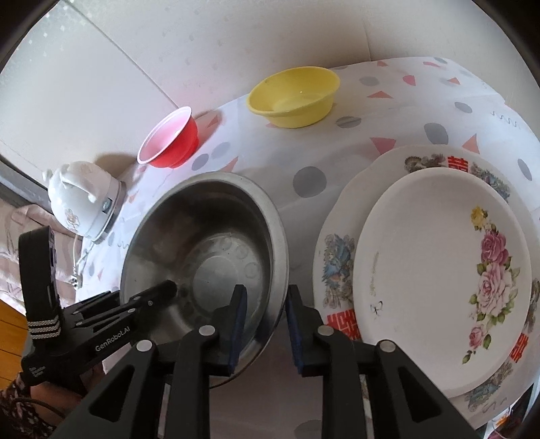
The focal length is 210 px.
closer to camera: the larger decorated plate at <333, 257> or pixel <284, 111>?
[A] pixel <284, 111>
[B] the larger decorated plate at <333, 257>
B
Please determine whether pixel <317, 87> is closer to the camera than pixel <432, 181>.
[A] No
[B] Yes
A
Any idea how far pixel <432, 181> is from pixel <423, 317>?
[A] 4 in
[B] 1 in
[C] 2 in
A
